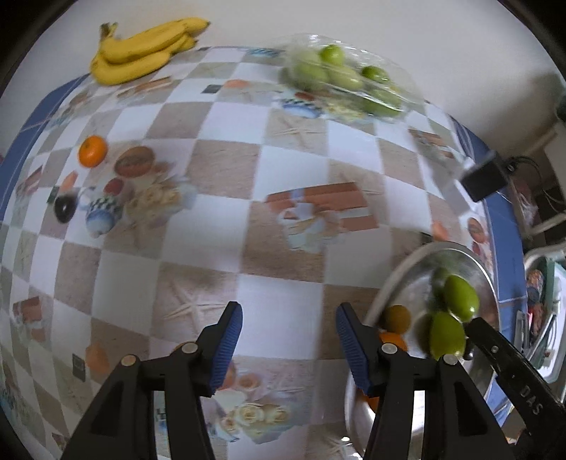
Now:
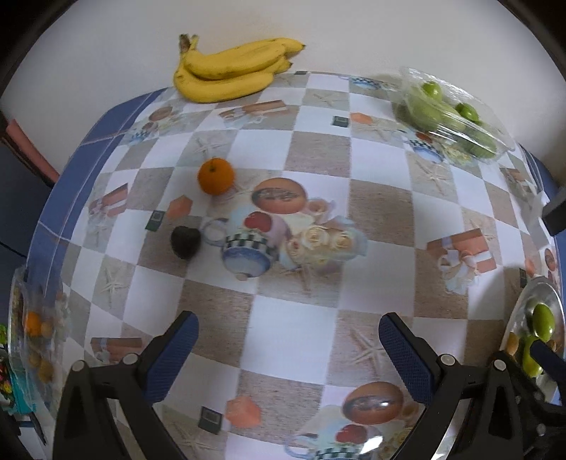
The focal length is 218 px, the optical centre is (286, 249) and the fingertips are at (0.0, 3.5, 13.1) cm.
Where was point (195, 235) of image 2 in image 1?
[69, 202]
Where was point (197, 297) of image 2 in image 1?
[69, 255]
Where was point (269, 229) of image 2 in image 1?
[119, 192]
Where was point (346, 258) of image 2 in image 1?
[172, 212]
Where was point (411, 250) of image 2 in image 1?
[246, 202]
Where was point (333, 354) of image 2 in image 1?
[155, 306]
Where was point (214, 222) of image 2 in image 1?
[87, 190]
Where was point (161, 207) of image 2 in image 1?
[58, 183]
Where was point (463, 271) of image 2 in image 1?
[319, 227]
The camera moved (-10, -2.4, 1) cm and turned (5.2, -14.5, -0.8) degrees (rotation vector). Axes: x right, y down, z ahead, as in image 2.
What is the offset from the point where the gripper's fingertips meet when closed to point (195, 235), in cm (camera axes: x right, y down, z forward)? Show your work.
Match in image 1: (69, 202)
Lens distortion: too large to triangulate
Depth by eye: about 17.4 cm
Right of the camera: about -7.8 cm
Down from the camera: about -1.2 cm
Offset = (right, down, depth) - fingertips = (-7.8, -1.2, 17.4) - (0.0, 3.5, 13.1) = (-7.8, -4.7, 4.3) cm
Would the fingertips close on that exact spot? no
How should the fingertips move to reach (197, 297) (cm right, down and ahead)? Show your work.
Match in image 1: (69, 255)
Lens distortion: too large to triangulate
Depth by eye: about 17.2 cm
Right of the camera: about -7.6 cm
Down from the camera: about 4.1 cm
Offset = (right, down, depth) - fingertips = (-7.6, 4.1, 17.2) - (0.0, 3.5, 13.1) = (-7.6, 0.6, 4.1) cm
Would the fingertips close on that exact spot? no
